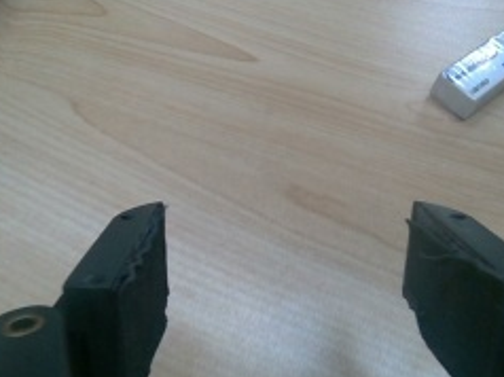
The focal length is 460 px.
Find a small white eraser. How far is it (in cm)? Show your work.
Location: (483, 70)
Edge pixels: (468, 53), (499, 91)
Size in pixels = √((499 - 468)² + (91 - 53)²) = 49 px
Actual size ≈ 1.9 cm
Depth = focal length × actual size / size in pixels = 460 × 1.9 / 49 = 17.8 cm
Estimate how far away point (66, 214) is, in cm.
15.5
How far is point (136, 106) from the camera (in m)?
0.178
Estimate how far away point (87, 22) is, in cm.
20.0
